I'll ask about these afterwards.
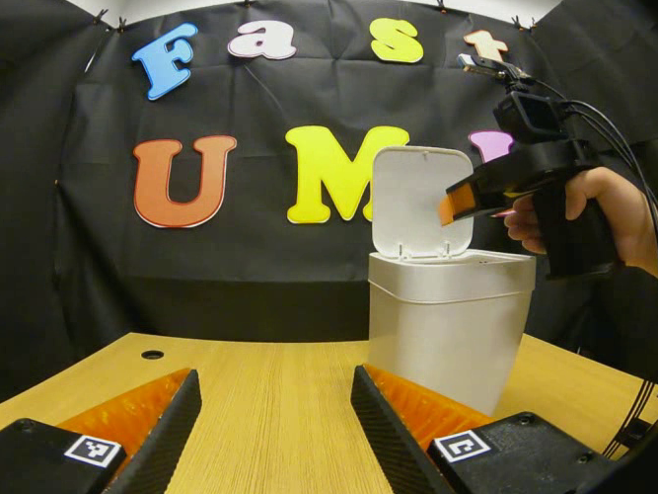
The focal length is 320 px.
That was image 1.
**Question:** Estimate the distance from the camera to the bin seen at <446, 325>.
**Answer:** 31.4 cm

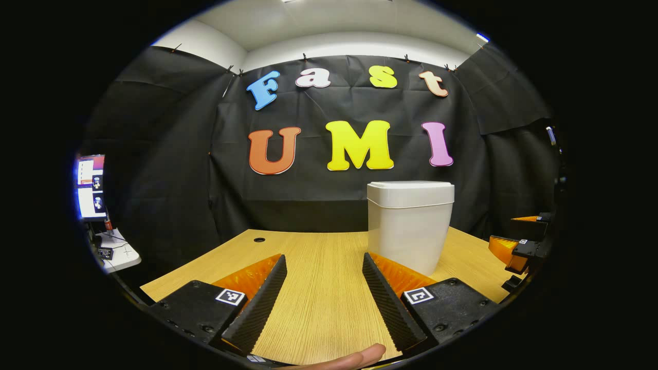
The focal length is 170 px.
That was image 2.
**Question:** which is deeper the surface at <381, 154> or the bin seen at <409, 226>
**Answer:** the surface at <381, 154>

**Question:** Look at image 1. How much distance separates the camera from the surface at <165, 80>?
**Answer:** 73.6 cm

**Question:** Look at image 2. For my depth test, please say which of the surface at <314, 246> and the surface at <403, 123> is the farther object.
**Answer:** the surface at <403, 123>

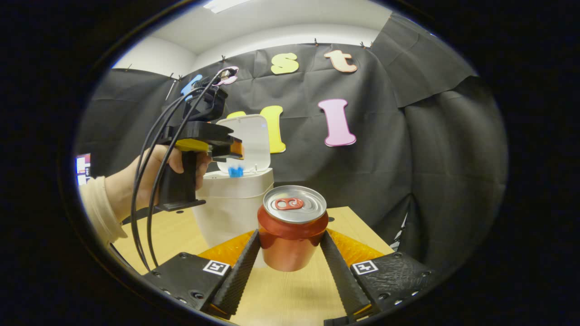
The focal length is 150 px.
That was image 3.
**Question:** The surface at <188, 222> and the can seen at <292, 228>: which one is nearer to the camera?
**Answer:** the can seen at <292, 228>

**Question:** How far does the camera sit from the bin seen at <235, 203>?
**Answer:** 27.1 cm

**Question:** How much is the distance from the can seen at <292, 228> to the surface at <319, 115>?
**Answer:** 74.5 cm

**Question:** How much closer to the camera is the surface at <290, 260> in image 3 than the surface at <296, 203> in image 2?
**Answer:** 68.0 cm

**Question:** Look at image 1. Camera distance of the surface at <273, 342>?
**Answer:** 76.5 cm

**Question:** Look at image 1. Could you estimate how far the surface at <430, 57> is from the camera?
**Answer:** 83.8 cm

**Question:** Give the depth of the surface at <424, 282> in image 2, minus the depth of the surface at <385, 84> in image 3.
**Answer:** -52.9 cm

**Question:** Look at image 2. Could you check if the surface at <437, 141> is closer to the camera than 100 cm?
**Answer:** yes

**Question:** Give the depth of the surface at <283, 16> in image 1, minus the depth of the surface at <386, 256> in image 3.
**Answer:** 74.1 cm

